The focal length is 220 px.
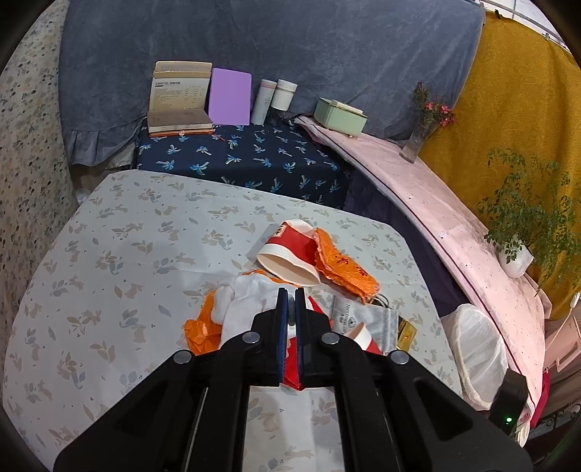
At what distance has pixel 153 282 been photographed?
22.9cm

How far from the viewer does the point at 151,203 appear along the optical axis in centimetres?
31.8

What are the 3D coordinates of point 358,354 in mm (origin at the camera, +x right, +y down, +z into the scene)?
(22, 39, 63)

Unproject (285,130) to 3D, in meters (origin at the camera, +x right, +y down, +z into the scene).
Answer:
(-0.023, -0.441, 0.861)

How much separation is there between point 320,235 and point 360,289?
0.090 metres

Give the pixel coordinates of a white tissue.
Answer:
(241, 301)

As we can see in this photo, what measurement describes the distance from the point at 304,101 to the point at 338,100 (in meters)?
0.168

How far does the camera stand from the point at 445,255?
463 mm

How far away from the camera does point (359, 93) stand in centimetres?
85.9

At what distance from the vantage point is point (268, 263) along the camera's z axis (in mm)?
282

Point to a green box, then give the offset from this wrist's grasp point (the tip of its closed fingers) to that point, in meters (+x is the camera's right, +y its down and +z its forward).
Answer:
(339, 114), offset (0.186, -0.502, 0.628)

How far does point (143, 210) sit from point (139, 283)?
0.140 metres

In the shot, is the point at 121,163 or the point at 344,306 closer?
the point at 344,306

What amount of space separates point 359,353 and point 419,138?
4.006ft

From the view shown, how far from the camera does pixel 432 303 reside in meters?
0.352

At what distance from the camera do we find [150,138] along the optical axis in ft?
1.650

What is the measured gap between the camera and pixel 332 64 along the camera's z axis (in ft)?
2.353

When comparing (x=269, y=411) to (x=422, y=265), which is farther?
(x=422, y=265)

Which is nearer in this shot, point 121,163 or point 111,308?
point 111,308
